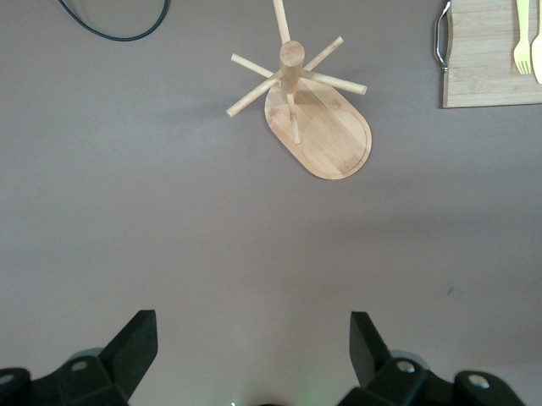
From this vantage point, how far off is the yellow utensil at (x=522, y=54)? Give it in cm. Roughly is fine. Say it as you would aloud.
Fifty-six centimetres

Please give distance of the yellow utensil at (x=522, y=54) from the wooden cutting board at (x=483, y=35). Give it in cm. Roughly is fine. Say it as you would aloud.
Seven centimetres

